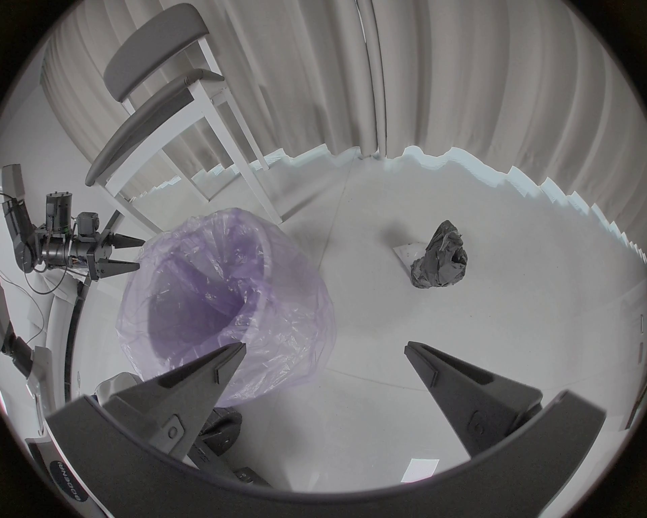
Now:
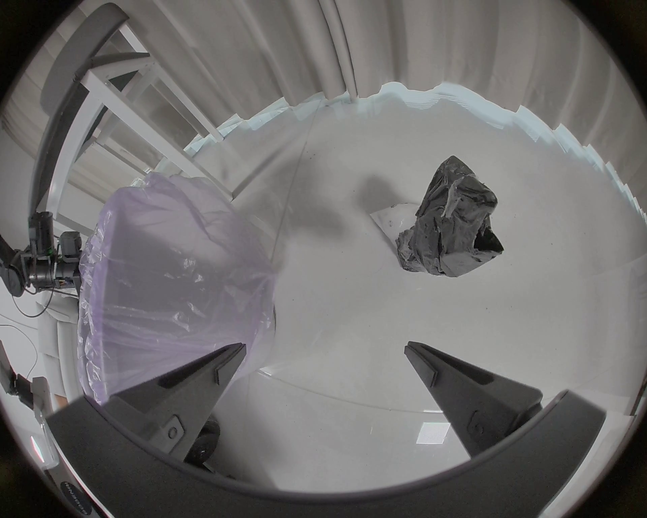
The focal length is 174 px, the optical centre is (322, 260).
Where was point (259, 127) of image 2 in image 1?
[301, 166]
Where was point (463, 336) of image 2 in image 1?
[454, 335]
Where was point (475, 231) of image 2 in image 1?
[452, 255]
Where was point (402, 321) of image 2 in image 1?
[412, 322]
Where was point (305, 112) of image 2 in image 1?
[342, 161]
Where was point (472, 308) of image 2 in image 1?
[460, 315]
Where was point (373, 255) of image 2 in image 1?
[393, 276]
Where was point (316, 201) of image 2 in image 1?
[353, 235]
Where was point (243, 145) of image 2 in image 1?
[288, 178]
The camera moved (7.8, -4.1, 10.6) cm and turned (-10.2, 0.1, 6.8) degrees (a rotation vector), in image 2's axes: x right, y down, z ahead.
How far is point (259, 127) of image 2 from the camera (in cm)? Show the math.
In image 1: (301, 166)
Lens distortion: too large to triangulate
Depth ≈ 47.7 cm
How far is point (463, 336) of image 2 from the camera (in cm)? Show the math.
In image 1: (454, 335)
Lens distortion: too large to triangulate
Depth ≈ 19.0 cm
